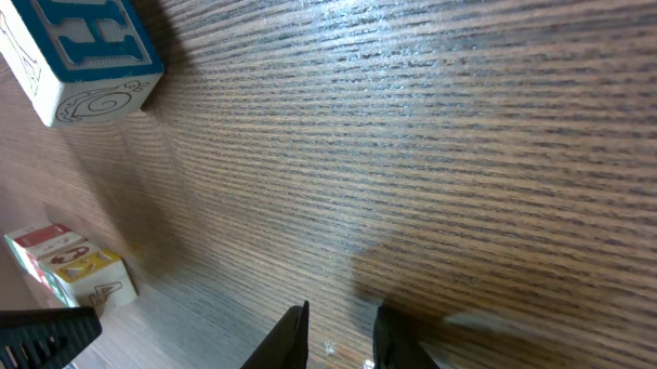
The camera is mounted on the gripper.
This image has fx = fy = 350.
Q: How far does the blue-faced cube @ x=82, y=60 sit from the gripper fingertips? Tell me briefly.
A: Distance from the claw tips to the blue-faced cube @ x=82, y=60 is estimated at 10.0 centimeters.
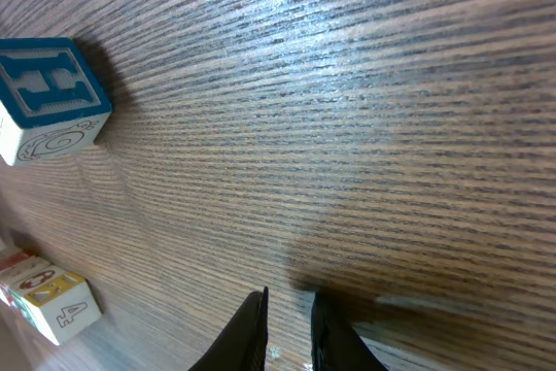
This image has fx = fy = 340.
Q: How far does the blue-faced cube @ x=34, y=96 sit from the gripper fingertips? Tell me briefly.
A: Distance from the claw tips to the blue-faced cube @ x=34, y=96 is estimated at 10.1 centimeters.
